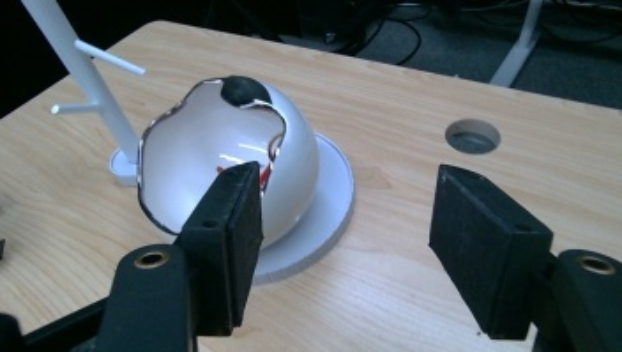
Prompt: Tell me the distance from the viewpoint to the surface at 414,351. Give it in cm. Answer in JSON.
Response: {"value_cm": 24.2}

Prompt: Roughly how far is the surface at 469,69 from the surface at 414,351 in the actual scene in cm? Answer in JSON.
Response: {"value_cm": 142.4}

Prompt: farther from camera: the surface at 131,246 than the surface at 469,69? Answer in JSON.
Response: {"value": false}

